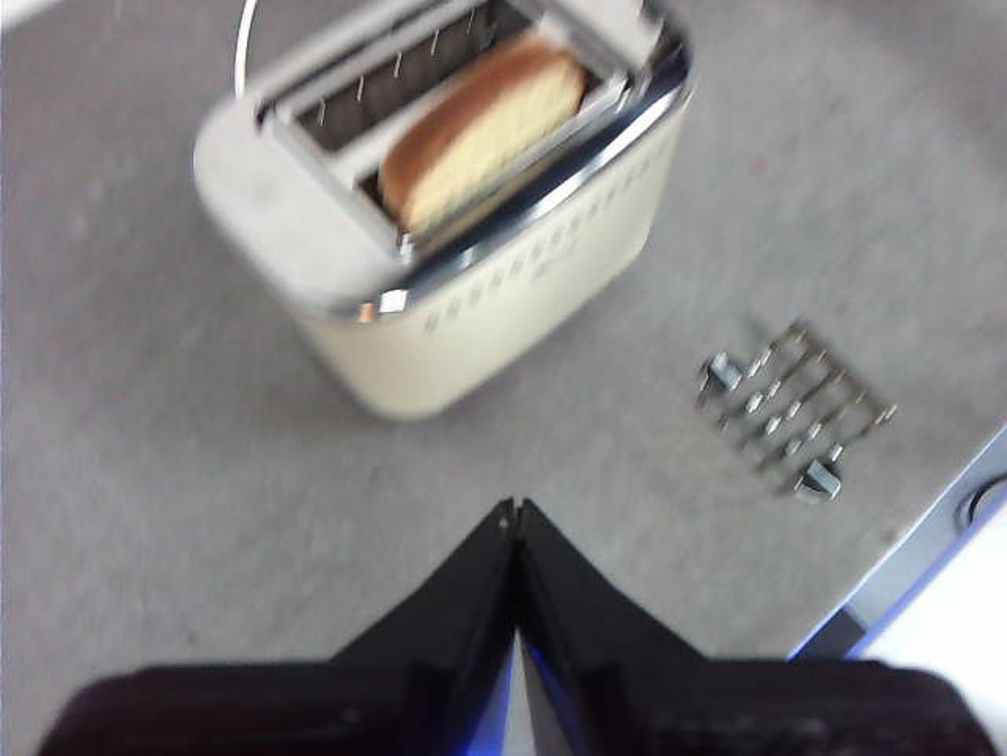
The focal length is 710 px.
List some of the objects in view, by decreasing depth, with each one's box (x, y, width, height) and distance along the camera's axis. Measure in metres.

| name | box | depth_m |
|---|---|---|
| cream toaster | [194, 0, 497, 419] | 0.344 |
| bread slice | [379, 32, 208, 200] | 0.335 |

